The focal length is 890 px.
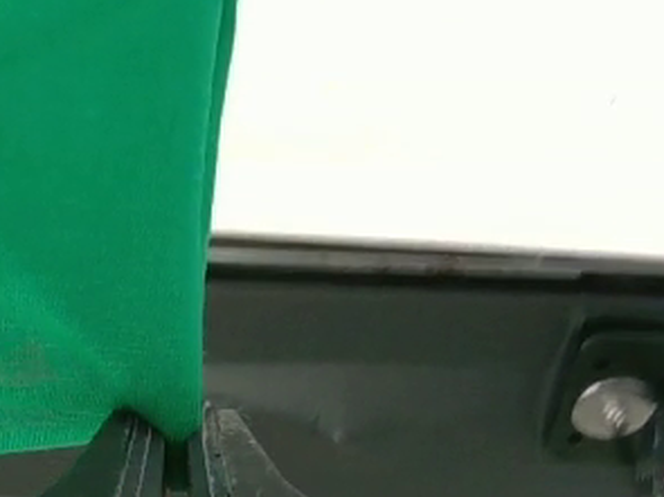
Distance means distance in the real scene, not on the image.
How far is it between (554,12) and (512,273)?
0.09 metres

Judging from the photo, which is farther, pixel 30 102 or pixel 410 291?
pixel 410 291

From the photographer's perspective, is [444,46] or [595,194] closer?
[444,46]

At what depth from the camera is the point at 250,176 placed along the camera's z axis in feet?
0.98

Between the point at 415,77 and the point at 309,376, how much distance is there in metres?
0.13

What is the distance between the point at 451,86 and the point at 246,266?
9.4 cm

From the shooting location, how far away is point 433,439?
0.37 metres

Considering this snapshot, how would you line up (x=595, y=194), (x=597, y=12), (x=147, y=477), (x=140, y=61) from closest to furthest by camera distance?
(x=147, y=477), (x=140, y=61), (x=597, y=12), (x=595, y=194)

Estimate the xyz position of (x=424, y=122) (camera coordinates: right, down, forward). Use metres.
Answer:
(0.028, -0.039, 0.291)

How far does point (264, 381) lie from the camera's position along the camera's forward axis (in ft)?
1.15

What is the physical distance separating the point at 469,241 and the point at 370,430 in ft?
0.32

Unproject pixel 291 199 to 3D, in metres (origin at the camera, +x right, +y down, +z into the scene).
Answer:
(-0.014, -0.017, 0.305)

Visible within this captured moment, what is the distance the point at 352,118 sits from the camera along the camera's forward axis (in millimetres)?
289

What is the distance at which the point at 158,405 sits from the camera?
136mm

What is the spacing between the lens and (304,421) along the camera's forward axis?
0.36m

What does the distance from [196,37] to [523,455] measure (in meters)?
0.23

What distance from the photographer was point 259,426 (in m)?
0.37

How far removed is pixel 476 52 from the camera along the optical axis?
0.28 m

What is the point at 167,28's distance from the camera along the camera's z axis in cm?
24.7

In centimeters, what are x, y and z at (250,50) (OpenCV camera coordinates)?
(-2.5, -6.0, 27.5)

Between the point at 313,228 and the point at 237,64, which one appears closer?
the point at 237,64

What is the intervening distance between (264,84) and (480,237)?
0.303 ft

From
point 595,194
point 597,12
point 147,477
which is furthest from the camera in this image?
point 595,194
